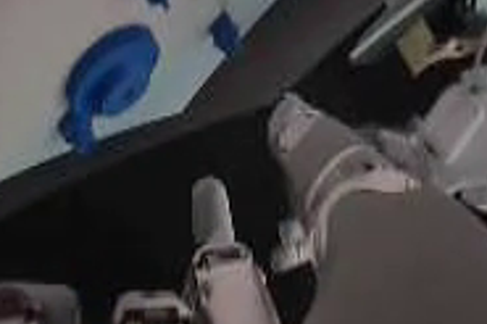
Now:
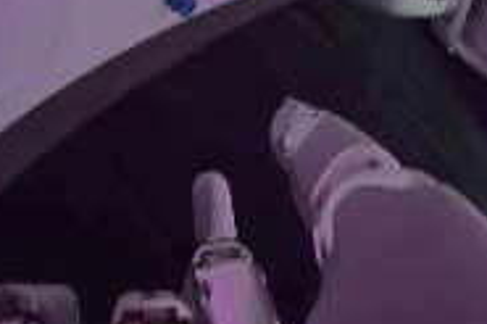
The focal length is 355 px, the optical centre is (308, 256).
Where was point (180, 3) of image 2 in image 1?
[74, 135]
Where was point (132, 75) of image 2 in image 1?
[26, 193]
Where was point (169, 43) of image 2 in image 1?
[76, 161]
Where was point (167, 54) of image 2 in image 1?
[74, 170]
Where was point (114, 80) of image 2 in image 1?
[1, 200]
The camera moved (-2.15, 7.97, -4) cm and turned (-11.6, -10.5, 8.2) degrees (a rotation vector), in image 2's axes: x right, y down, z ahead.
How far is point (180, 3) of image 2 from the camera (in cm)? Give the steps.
In image 1: (74, 135)
Lens distortion: too large to triangulate
Estimated depth ≈ 24.8 cm
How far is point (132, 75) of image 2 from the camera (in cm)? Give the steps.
In image 1: (26, 193)
Lens distortion: too large to triangulate
Estimated depth ≈ 30.5 cm
